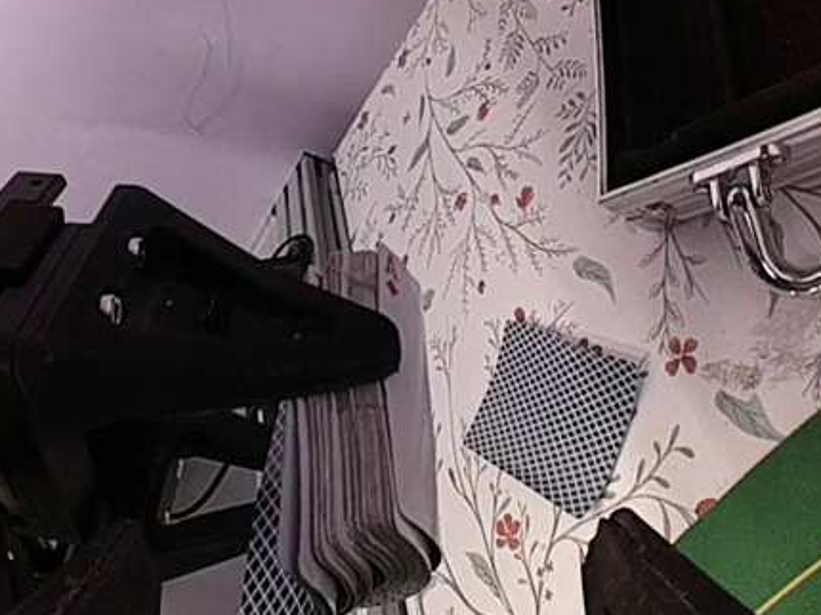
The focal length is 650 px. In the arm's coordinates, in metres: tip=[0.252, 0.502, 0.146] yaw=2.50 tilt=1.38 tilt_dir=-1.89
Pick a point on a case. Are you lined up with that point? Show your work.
Case: at (747, 56)
Where the gripper would land if it went straight down: (764, 562)
Offset right in the image ≈ 0.069 m, after correcting for the viewing angle (in raw pixels, the point is left of the landing spot)
Offset up in the image ≈ 0.149 m
Image right, in the arm's axes = (cos(yaw), sin(yaw)) = (cos(2.50), sin(2.50)) = (-0.801, 0.598)
Image up, in the arm's axes = (-sin(yaw), cos(yaw)) = (-0.598, -0.801)
Move = offset right × image right + offset up × image up = 0.069 × (-0.801, 0.598) + 0.149 × (-0.598, -0.801) = (-0.144, -0.078) m
Goal = tip + move = (0.252, 0.502) + (-0.144, -0.078) = (0.108, 0.424) m
Distance to move = √((-0.144)² + (-0.078)²) = 0.164 m
Lined up (within 0.02 m)? 0.164 ≥ 0.02, so no
